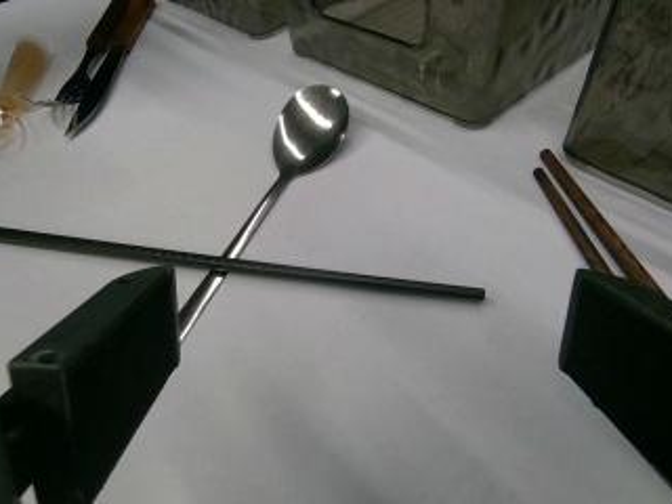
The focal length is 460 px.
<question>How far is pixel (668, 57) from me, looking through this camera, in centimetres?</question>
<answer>15.3</answer>
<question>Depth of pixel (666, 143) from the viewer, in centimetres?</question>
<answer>16.7</answer>
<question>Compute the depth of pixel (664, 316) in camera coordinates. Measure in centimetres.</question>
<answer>6.7</answer>
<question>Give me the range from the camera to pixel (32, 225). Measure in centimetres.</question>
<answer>21.5</answer>
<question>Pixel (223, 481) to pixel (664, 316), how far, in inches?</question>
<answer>4.6</answer>
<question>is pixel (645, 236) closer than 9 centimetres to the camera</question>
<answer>no</answer>
